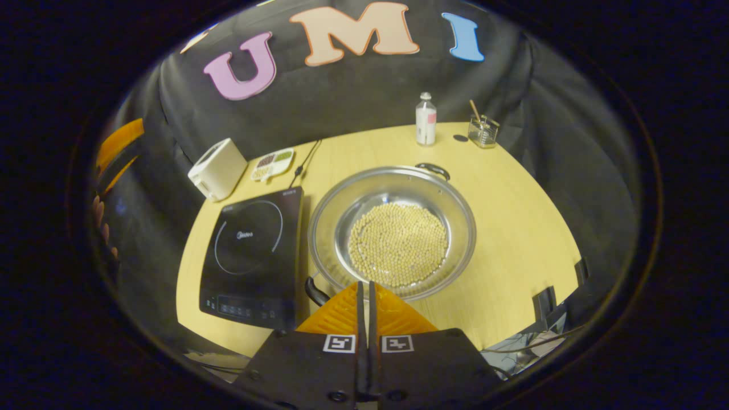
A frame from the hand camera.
The spot at (290, 165) or the induction cooktop near (252, 256): which one is farther away from the camera? the spot at (290, 165)
In this picture, how far from the camera is the beans near (397, 244)? (in millimetres) 313mm or so.
Measure how far the induction cooktop near (252, 256) and the beans near (397, 244) are from each other. (in millimetres) Around 276mm, point to point.
Find the distance between the tabletop near (512, 228) and the camera. (in millimetres) Approximately 302mm.
How far off is the spot at (428, 97) from the tabletop near (512, 228)? (in millimetres) About 453mm apart.
Which has the lower depth value, the spot at (345, 97) or the spot at (428, 97)? The spot at (428, 97) is closer.
